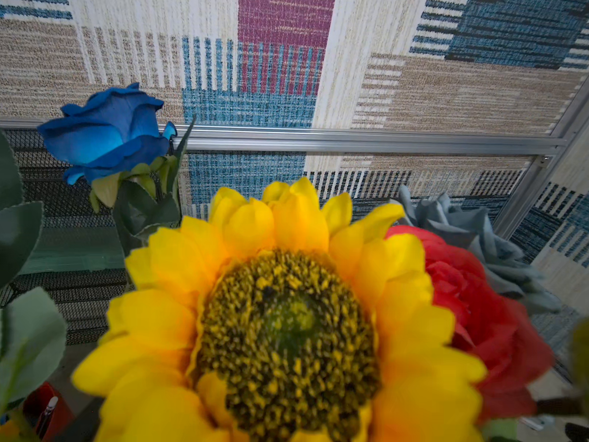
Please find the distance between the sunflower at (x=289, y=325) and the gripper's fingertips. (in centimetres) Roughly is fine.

The Euclidean distance from the gripper fingertips to the sunflower at (x=289, y=325) is 3cm.

